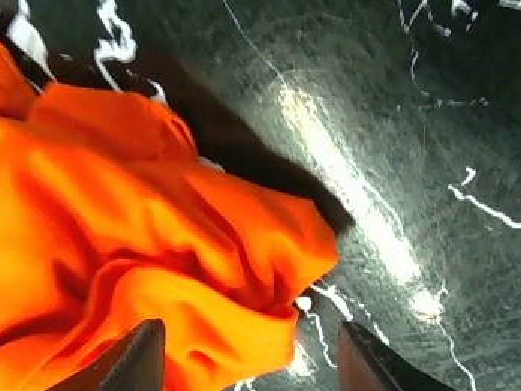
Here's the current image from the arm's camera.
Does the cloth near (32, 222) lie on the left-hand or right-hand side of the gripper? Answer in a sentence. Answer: To line up with the cloth near (32, 222), the gripper must shift left.
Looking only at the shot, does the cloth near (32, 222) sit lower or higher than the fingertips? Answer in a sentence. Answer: In the shot, the cloth near (32, 222) appears higher than the fingertips.
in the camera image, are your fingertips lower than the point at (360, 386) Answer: No.
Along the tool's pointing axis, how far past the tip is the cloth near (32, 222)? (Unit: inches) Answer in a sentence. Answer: The forward offset of the cloth near (32, 222) from the gripper's fingertips along the gripper's axis is 2 in.
